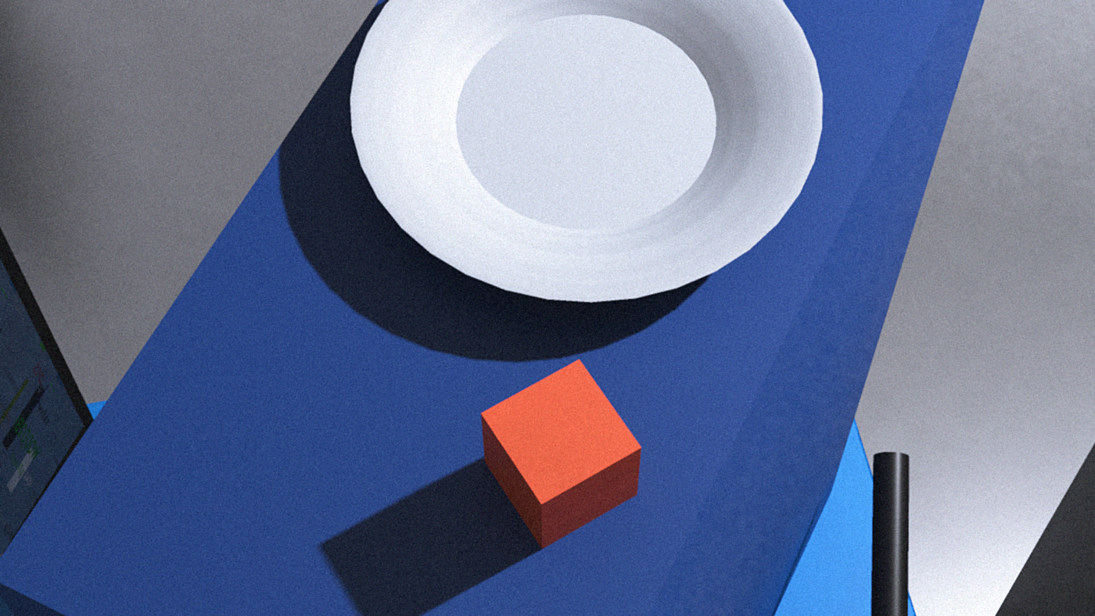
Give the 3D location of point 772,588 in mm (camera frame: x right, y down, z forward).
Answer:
(129, 161, 1094)

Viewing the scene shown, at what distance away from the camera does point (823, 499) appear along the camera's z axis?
1.227m

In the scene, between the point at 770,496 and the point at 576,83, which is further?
the point at 770,496

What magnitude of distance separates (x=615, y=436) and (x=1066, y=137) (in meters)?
2.088

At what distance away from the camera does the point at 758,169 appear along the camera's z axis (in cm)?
63.2

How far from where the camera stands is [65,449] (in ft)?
3.729

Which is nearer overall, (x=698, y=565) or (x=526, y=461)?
(x=526, y=461)

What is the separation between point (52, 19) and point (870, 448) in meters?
1.253

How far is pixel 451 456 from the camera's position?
595 millimetres

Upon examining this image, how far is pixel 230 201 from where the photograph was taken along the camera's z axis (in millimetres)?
2478

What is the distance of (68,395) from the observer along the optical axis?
1112 mm

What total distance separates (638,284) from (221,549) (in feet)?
0.504

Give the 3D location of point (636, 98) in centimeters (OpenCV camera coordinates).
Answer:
(3.1, -7.2, 65.6)

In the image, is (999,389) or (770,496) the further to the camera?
(999,389)

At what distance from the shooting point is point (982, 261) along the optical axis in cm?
242.9

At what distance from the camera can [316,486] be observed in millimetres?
590

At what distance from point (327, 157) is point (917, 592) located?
5.531 ft
